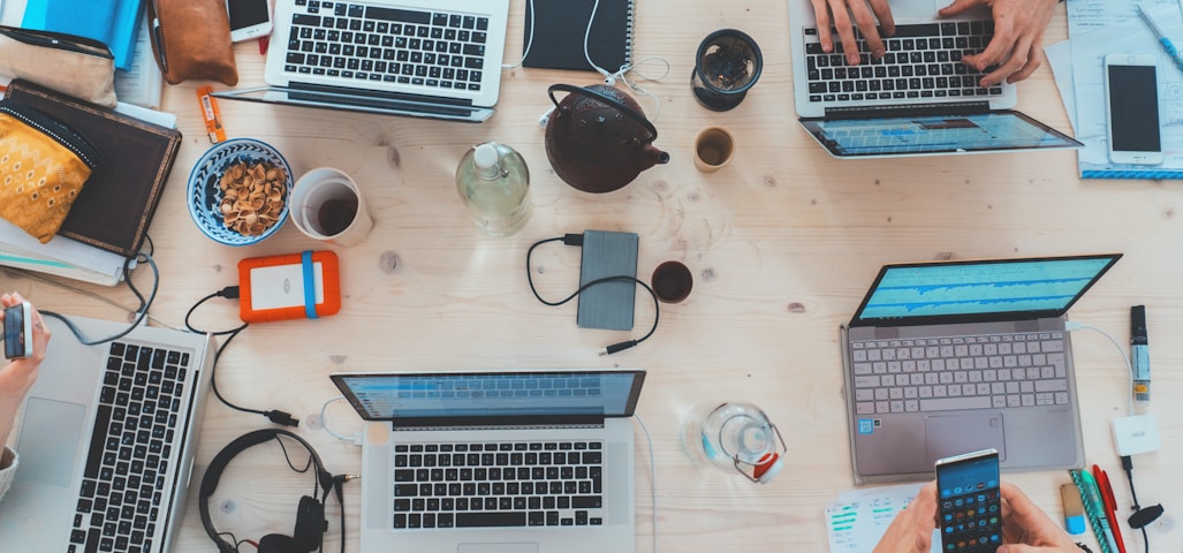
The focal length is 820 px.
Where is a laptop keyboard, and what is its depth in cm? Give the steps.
Location: (960, 372)
Endpoints: (856, 379), (1066, 370)
Span in the image = sqrt((1066 - 856)^2 + (379 - 370)^2) = 210 px
True span ≈ 25.6 cm
Depth = focal length * true span / span in the image = 820 * 25.6 / 210 = 100.0 cm
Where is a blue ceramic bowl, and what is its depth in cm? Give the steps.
Location: (213, 192)
Endpoints: (206, 235), (253, 138)
Span in the image = sqrt((253 - 206)^2 + (235 - 138)^2) = 108 px
True span ≈ 12.5 cm
Depth = focal length * true span / span in the image = 820 * 12.5 / 108 = 94.9 cm
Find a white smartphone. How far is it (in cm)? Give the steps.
Location: (1132, 110)
Endpoints: (1128, 53), (1137, 164)
Span in the image = sqrt((1137 - 1128)^2 + (164 - 53)^2) = 111 px
True span ≈ 14.2 cm
Depth = focal length * true span / span in the image = 820 * 14.2 / 111 = 104.9 cm
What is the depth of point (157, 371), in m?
0.936
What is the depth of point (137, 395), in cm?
92.9
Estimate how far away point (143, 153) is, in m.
0.990
